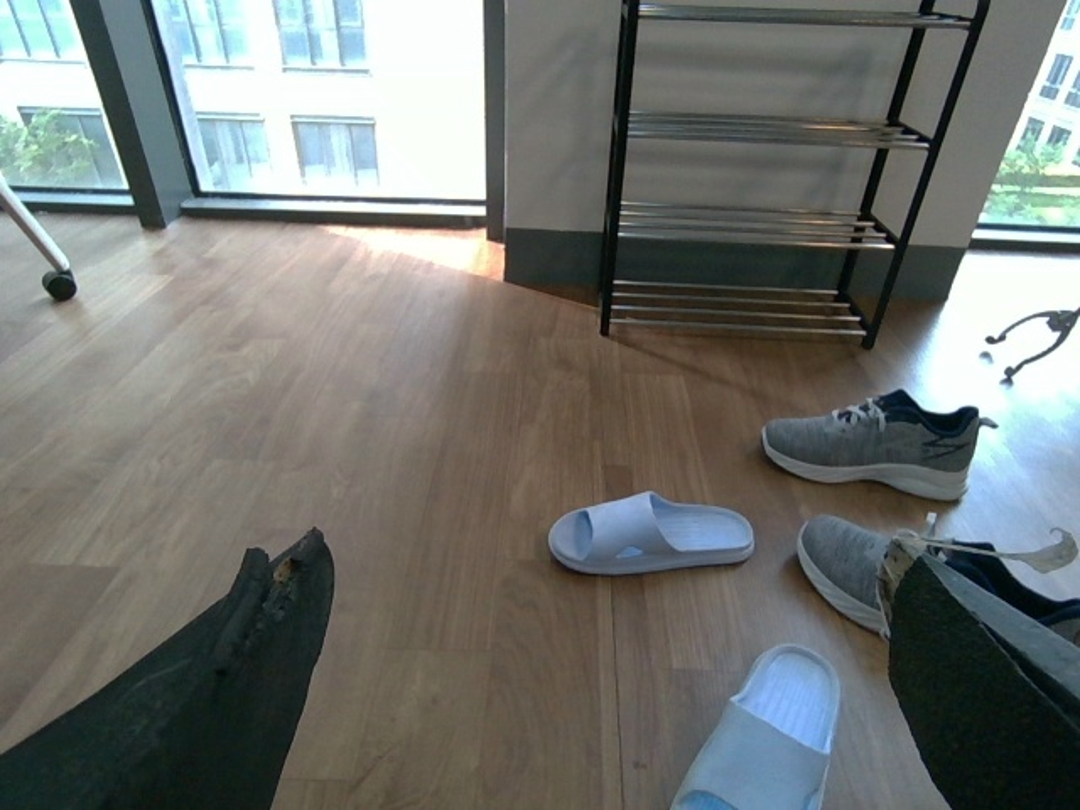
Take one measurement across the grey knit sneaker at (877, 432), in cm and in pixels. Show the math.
Real size ≈ 10.9 cm
Endpoints: (871, 479), (883, 395)
Apparent size = √((883 − 871)² + (479 − 395)²) = 85 px
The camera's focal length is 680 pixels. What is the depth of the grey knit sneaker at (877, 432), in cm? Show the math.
Distance from the camera = focal length × real size / apparent size = 680 × 10.9 / 85 = 87.2 cm
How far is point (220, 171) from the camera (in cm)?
187.0
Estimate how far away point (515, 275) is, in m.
1.417
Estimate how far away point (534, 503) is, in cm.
84.9
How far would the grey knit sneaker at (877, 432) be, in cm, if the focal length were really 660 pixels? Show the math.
Distance from the camera = focal length × real size / apparent size = 660 × 10.9 / 85 = 84.6 cm
